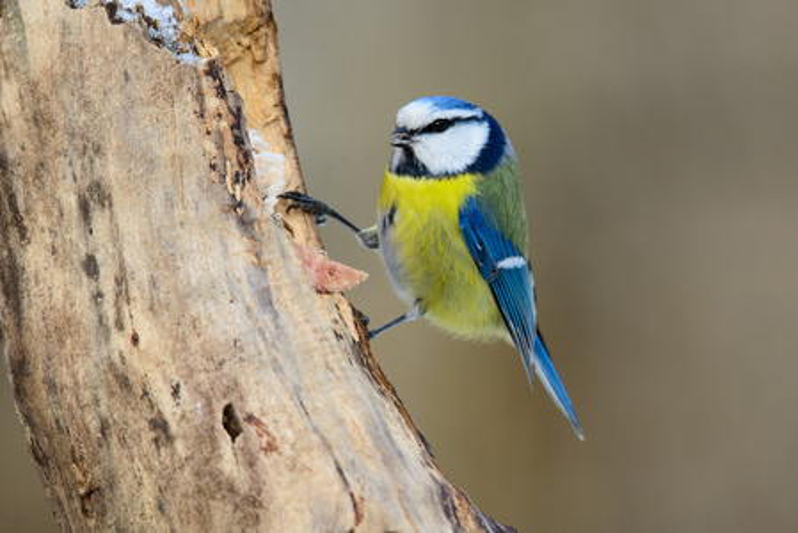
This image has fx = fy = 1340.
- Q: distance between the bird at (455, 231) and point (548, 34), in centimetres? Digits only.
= 13.8
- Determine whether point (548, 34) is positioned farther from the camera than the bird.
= Yes.
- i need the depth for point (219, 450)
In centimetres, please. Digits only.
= 27.1
